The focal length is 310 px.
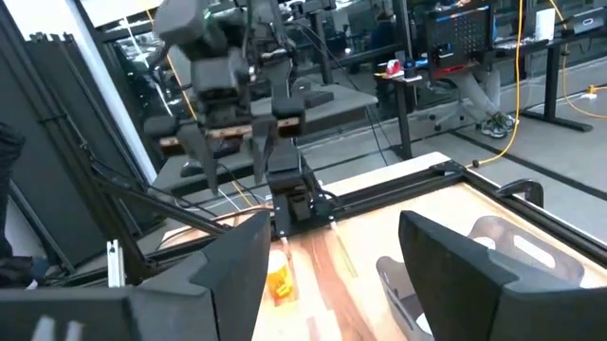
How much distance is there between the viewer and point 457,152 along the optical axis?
2.55m

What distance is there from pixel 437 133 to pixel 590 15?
1.36m

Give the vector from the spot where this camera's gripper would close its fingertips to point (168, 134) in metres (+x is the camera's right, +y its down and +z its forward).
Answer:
(-0.168, -0.058, 0.229)

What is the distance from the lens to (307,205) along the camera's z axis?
64.5 centimetres

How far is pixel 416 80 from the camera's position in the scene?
7.109ft

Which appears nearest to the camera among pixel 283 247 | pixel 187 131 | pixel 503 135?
pixel 187 131

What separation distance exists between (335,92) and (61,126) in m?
0.88

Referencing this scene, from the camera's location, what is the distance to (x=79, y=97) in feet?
8.49

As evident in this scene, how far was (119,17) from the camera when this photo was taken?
114.09 inches

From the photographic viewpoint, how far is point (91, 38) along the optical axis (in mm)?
2864

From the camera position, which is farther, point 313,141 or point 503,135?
point 313,141

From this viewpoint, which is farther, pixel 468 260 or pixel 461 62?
pixel 461 62

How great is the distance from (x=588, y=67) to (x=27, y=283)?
499.5cm

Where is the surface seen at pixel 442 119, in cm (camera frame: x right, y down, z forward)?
(133.1, -50.3, 310.5)

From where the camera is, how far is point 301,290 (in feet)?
1.64

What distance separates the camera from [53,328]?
36 millimetres

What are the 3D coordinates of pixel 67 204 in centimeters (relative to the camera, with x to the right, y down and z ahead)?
(-188.1, 26.8, 235.4)

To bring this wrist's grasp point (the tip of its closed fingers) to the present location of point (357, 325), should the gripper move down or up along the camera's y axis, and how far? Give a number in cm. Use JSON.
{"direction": "down", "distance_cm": 19.3}

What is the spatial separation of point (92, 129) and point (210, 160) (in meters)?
2.92

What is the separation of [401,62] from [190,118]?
2.37 m

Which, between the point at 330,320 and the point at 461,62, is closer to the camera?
the point at 330,320

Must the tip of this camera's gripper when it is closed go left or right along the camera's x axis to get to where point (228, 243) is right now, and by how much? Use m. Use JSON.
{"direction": "left", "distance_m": 0.031}

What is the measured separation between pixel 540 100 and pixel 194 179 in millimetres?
3551

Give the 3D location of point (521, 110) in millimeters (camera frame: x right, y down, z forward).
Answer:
(2091, -589, 3034)

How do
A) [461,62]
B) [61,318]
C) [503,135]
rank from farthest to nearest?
1. [503,135]
2. [461,62]
3. [61,318]

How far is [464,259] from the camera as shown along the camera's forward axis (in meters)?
0.07

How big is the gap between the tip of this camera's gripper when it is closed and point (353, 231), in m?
0.52
